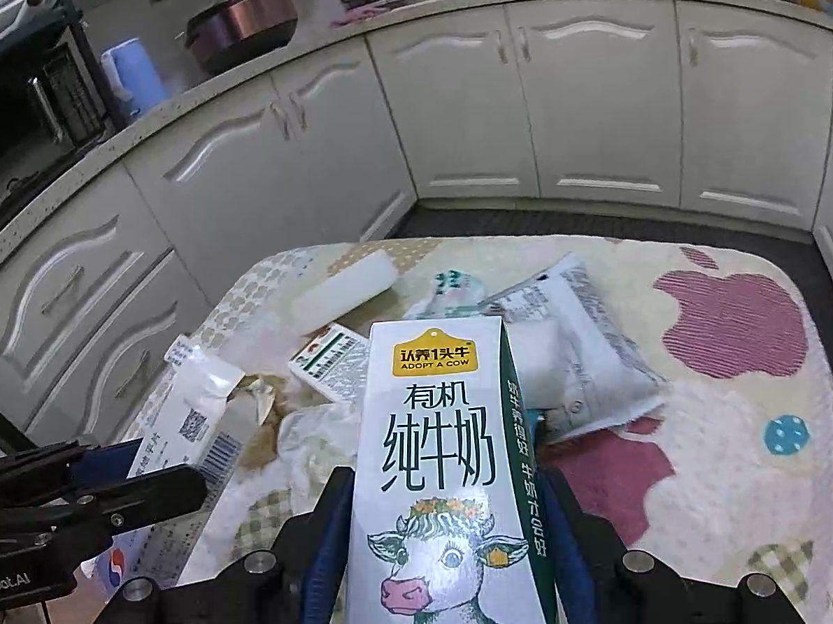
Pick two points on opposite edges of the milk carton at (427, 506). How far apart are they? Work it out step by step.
True span ~ 4.6 cm
Edge pixels: (353, 511), (542, 500)
Apparent span = sqrt((542 - 353)**2 + (511 - 500)**2) = 189 px
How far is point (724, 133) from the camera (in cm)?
86.8
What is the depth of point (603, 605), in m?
0.067
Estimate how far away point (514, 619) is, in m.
0.080
